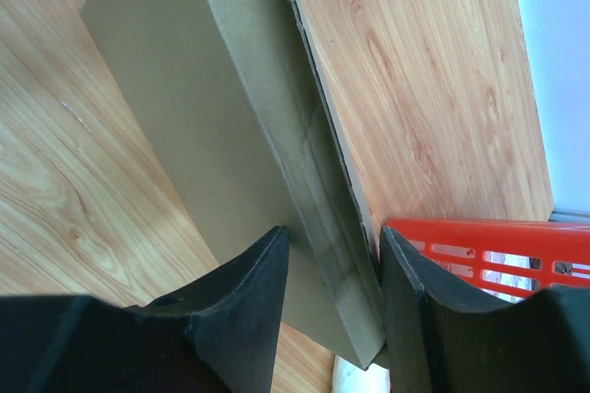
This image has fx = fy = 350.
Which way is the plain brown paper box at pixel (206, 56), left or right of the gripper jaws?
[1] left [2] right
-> [1] left
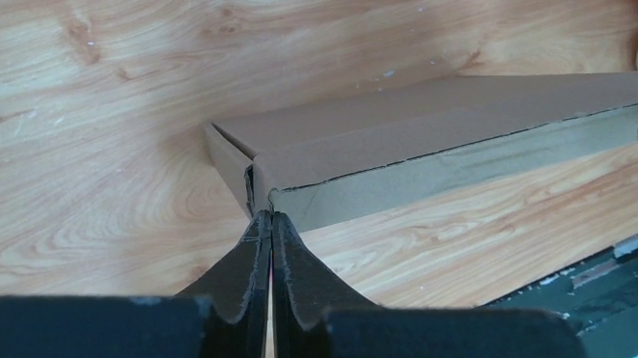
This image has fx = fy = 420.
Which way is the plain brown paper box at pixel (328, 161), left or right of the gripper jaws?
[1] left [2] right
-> [2] right
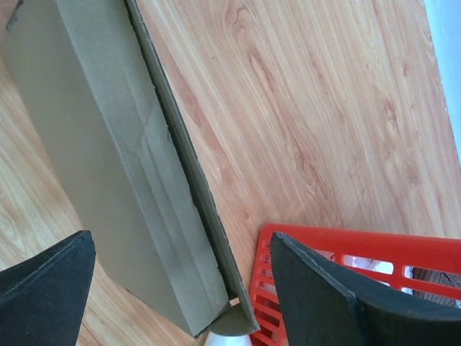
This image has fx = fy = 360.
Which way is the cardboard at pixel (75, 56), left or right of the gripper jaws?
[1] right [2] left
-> [2] left
